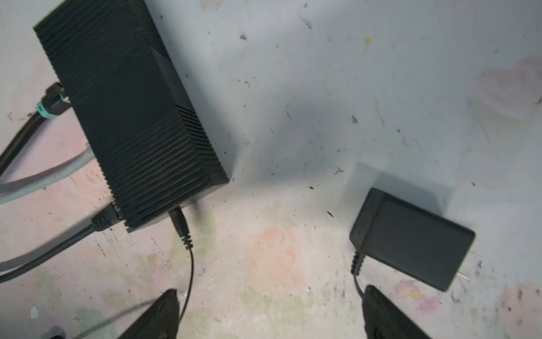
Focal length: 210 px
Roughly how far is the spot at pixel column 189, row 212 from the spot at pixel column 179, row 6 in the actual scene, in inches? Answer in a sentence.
The vector from the spot at pixel column 189, row 212 to the spot at pixel column 179, row 6 has a length of 5.4 inches.
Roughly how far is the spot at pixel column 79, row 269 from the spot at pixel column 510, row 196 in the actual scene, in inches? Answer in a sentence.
The vector from the spot at pixel column 79, row 269 to the spot at pixel column 510, row 196 has a length of 12.2 inches.
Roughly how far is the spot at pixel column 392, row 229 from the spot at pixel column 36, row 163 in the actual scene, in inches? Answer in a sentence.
The vector from the spot at pixel column 392, row 229 to the spot at pixel column 36, row 163 has a length of 10.5 inches.
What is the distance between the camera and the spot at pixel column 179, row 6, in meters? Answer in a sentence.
Measured from the camera, the spot at pixel column 179, row 6 is 0.150 meters away.
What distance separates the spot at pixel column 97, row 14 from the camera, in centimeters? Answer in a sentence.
Along the camera's viewing axis, the spot at pixel column 97, row 14 is 13.0 centimeters out.
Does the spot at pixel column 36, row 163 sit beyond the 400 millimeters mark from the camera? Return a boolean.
false
